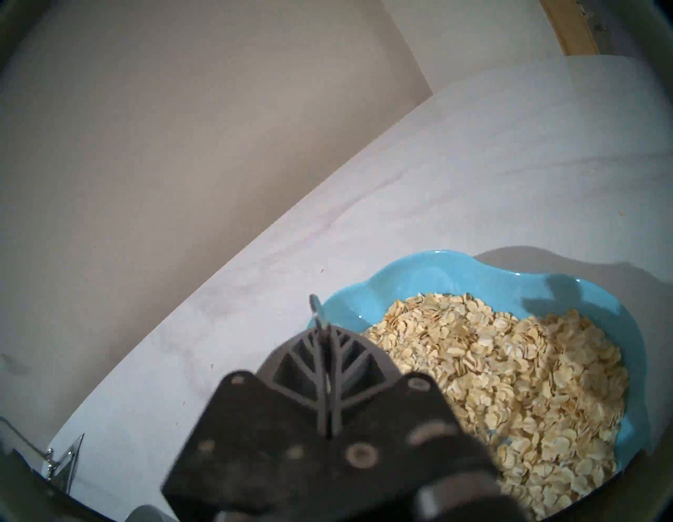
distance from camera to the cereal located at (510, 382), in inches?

4.9 in

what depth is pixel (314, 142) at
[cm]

90.6 cm

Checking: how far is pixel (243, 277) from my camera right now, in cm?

58.8 cm

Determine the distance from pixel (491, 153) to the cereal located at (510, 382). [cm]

34.4 cm

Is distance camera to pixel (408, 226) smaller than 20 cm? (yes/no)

no

